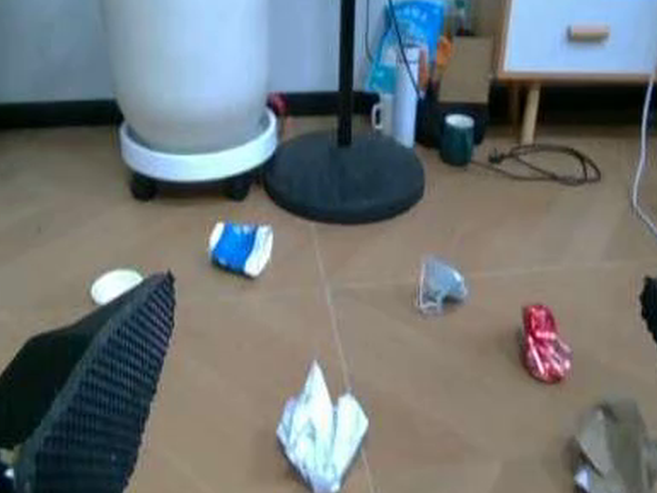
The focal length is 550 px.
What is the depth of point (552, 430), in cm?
83.2
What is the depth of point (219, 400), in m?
0.86
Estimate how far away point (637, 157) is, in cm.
163.4
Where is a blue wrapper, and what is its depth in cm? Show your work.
Pixel: (239, 248)
Opposite edges: (211, 247), (270, 252)
Span in pixels = √((270 - 211)² + (252 - 247)²) = 59 px
Actual span ≈ 12.0 cm
Distance from the camera = focal length × actual span / span in pixels = 550 × 12.0 / 59 = 111.9 cm
